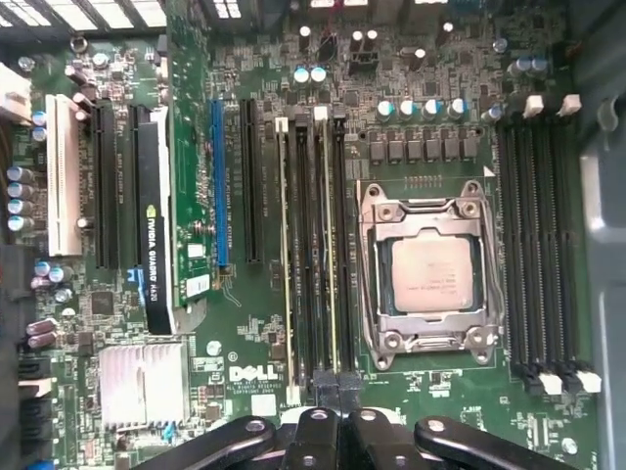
distance from the point at 144,73 to the processor socket at 430,274 is roughly 19.7 centimetres
Between the processor socket at 430,274 and the black graphics card at 156,225, the nearer to the camera turns out to be the black graphics card.
From where the picture was taken, the silver heat sink at 142,384 is about 20.4 centimetres away.
The real-world distance between the silver heat sink at 142,384 and the black graphics card at 156,225 is approximately 10.4 centimetres.
The distance from the camera to the point at 252,159 is 21.4 centimetres.
From where the picture was taken, the point at 466,285 is about 21.0 centimetres away.
